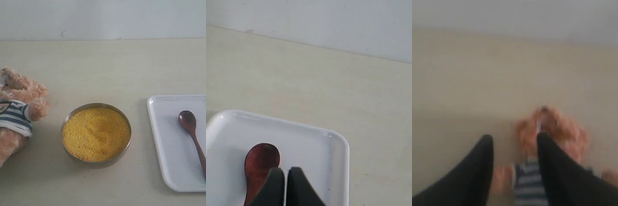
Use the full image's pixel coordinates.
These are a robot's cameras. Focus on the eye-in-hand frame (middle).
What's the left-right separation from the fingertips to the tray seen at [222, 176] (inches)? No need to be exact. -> left by 3 inches
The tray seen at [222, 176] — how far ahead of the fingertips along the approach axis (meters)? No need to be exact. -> 0.19 meters
